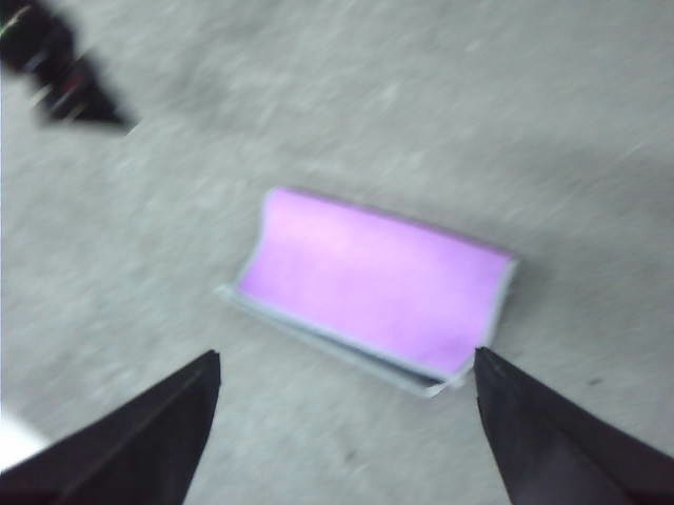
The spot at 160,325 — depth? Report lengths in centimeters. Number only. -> 47.8
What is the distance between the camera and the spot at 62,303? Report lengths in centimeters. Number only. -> 53.3
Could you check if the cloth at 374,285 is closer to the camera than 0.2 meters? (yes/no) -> No.
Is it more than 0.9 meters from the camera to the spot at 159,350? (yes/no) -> No.
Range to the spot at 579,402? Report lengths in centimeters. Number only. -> 33.5
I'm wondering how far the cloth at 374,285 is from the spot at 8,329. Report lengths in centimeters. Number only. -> 44.0
